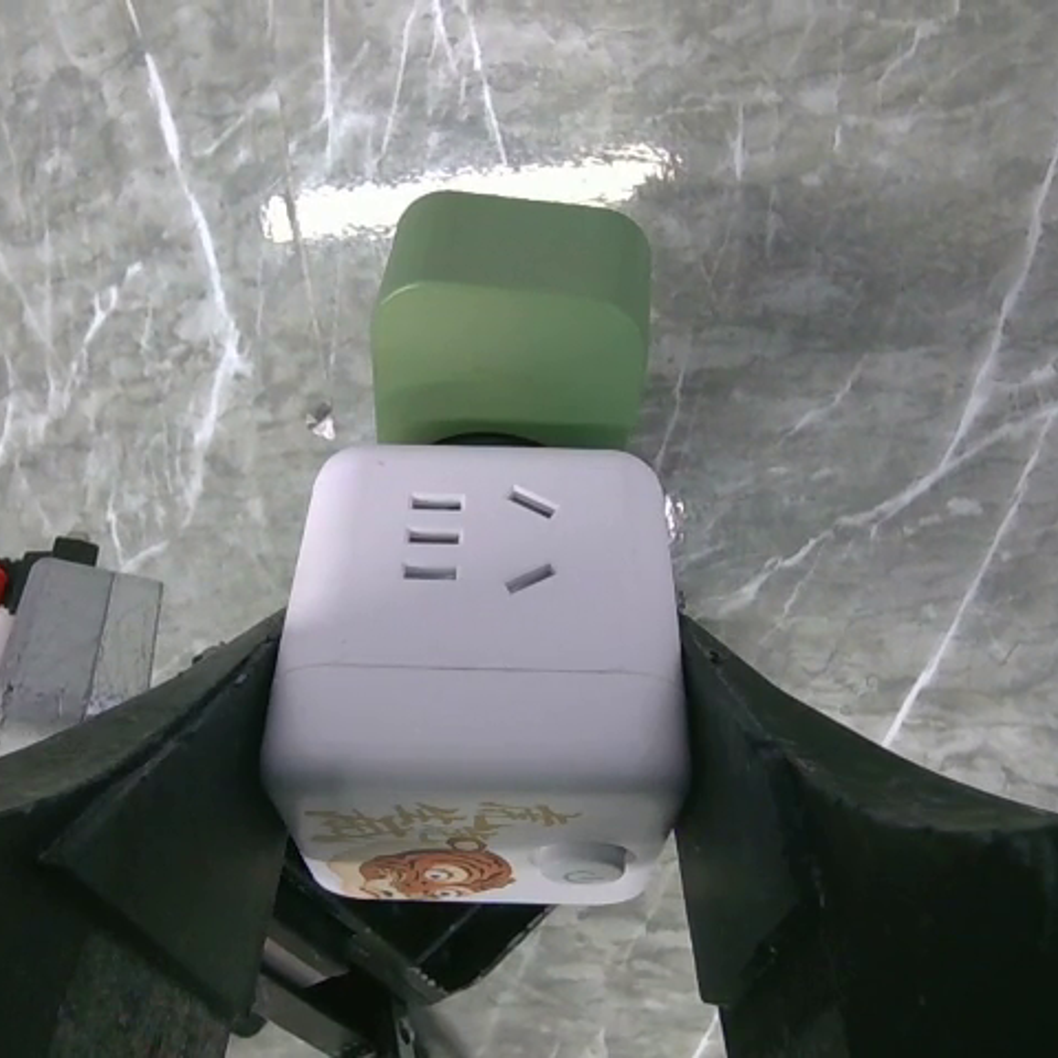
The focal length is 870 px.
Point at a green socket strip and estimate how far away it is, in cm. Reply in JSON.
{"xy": [510, 320], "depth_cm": 15.2}
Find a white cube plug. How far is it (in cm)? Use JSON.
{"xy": [477, 662], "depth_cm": 11.7}
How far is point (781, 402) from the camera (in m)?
0.249
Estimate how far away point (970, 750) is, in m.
0.270
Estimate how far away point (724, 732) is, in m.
0.101
